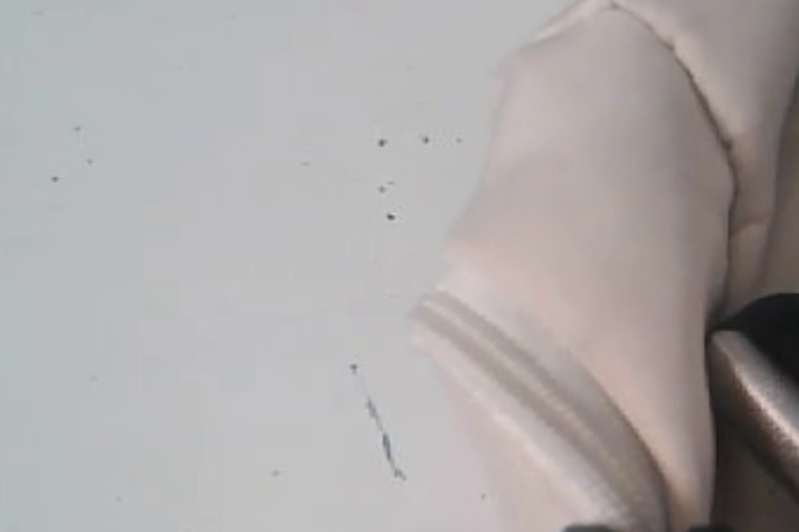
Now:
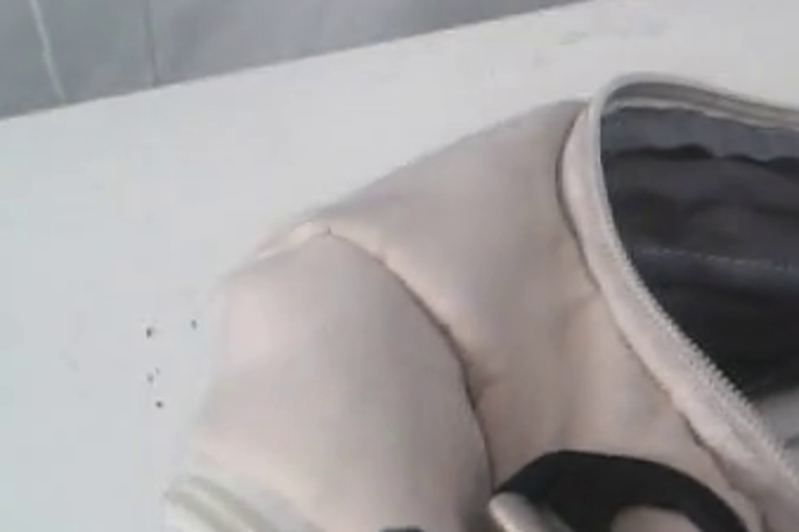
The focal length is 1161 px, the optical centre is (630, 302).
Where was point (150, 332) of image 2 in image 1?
[382, 142]
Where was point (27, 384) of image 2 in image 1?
[260, 183]
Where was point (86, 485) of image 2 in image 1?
[316, 291]
